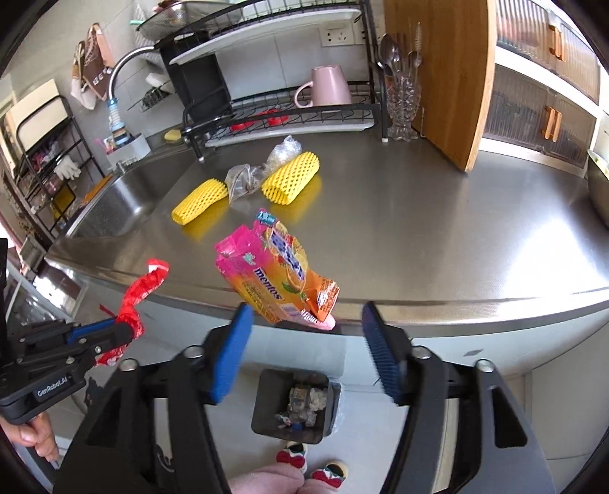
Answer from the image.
depth to the spot at (428, 373) ... 61mm
the spot at (215, 224) z distance from camera ... 311mm
relative depth the spot at (116, 154) wrt the spot at (145, 237) ... 332mm
estimated depth of the spot at (303, 106) ... 429mm
viewer distance to the spot at (217, 433) ... 734mm
measured depth of the spot at (214, 110) ... 506mm
